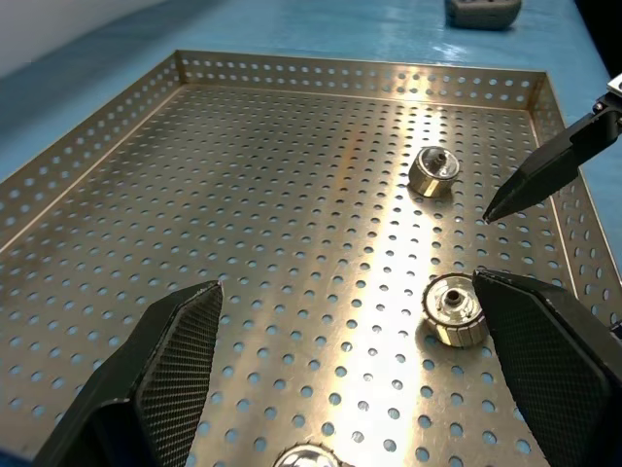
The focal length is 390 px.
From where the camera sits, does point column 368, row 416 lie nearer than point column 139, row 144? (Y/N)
Y

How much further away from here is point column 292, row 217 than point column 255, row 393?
approximately 8.8 cm

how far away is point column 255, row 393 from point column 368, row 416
approximately 5.9 cm

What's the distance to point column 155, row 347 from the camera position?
approximately 7.0 cm

